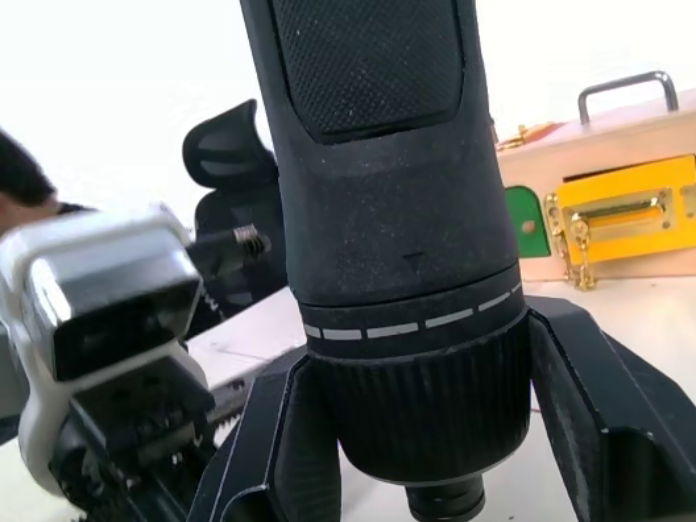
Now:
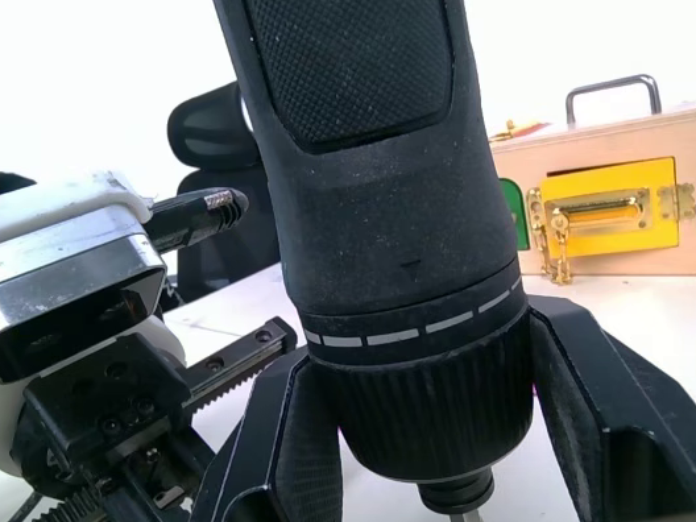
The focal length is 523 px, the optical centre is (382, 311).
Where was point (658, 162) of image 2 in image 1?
[678, 161]
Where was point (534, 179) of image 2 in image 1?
[550, 185]
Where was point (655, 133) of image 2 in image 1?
[674, 131]
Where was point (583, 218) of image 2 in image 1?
[603, 222]
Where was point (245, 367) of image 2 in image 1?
hidden
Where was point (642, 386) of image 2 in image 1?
on the gripper
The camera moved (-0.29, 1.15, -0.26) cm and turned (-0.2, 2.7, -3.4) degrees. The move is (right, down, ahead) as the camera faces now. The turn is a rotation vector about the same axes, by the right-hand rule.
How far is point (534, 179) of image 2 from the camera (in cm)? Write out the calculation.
In image 1: (550, 185)
Lens distortion: small
Without the rotation = (550, 185) rotated by (0.2, -2.7, 3.4) degrees = (530, 194)
Shift in y = 194 - 179 = 15 px
Pixels from centre = 194 - 311 = -117 px
Depth = (focal length · move down - pixels from centre · move ahead) / shift = (523 · 1.15 - (-117) · (-0.26)) / 15 = (601.45 - 30.42) / 15 = 571.03 / 15 = 38.1 cm
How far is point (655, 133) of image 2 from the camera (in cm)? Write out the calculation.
In image 1: (674, 131)
Lens distortion: small
Without the rotation = (674, 131) rotated by (0.2, -2.7, 3.4) degrees = (653, 150)
Shift in y = 150 - 133 = 17 px
Pixels from centre = 150 - 311 = -161 px
Depth = (focal length · move down - pixels from centre · move ahead) / shift = (523 · 1.15 - (-161) · (-0.26)) / 17 = (601.45 - 41.86) / 17 = 559.59 / 17 = 32.9 cm
